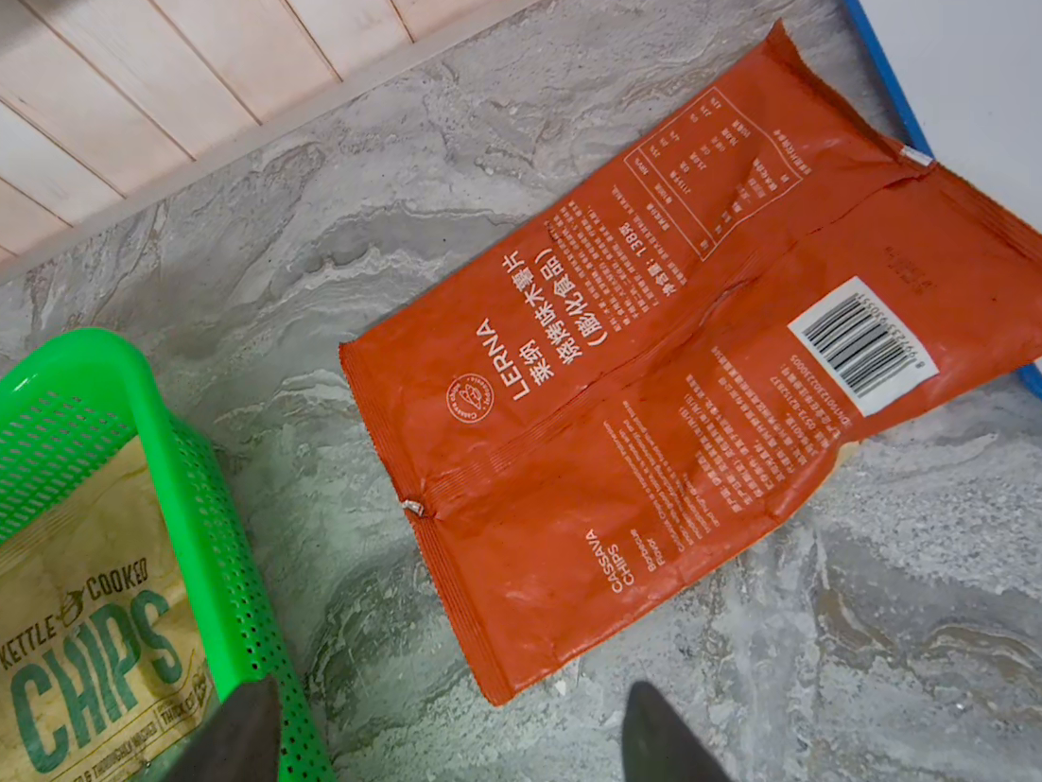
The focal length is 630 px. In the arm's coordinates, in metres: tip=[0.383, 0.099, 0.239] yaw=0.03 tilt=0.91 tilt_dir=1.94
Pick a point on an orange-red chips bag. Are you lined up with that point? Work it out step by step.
Orange-red chips bag: pixel (772, 286)
Where the gripper would land if it went straight down: (650, 655)
Error right in the image ≈ 0.072 m
Error up in the image ≈ 0.146 m
Image right, in the arm's axes = (cos(yaw), sin(yaw)) = (cos(0.03), sin(0.03)) = (1.000, 0.030)
Image up, in the arm's axes = (-sin(yaw), cos(yaw)) = (-0.030, 1.000)
Move = error right × image right + error up × image up = 0.072 × (1.000, 0.030) + 0.146 × (-0.030, 1.000) = (0.068, 0.148) m
Target = tip + move = (0.383, 0.099) + (0.068, 0.148) = (0.451, 0.247) m
Length of the move = √(0.068² + 0.148²) = 0.163 m
Lined up (within 0.02 m)? 0.163 ≥ 0.02, so no
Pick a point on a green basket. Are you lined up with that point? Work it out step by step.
Green basket: pixel (65, 409)
Where the gripper would land if it went straight down: (650, 655)
Error right in the image ≈ -0.313 m
Error up in the image ≈ 0.120 m
Image right, in the arm's axes = (cos(yaw), sin(yaw)) = (cos(0.03), sin(0.03)) = (1.000, 0.030)
Image up, in the arm's axes = (-sin(yaw), cos(yaw)) = (-0.030, 1.000)
Move = error right × image right + error up × image up = -0.313 × (1.000, 0.030) + 0.120 × (-0.030, 1.000) = (-0.317, 0.111) m
Target = tip + move = (0.383, 0.099) + (-0.317, 0.111) = (0.066, 0.210) m
Length of the move = √((-0.317)² + 0.111²) = 0.336 m
Lined up (within 0.02 m)? 0.336 ≥ 0.02, so no
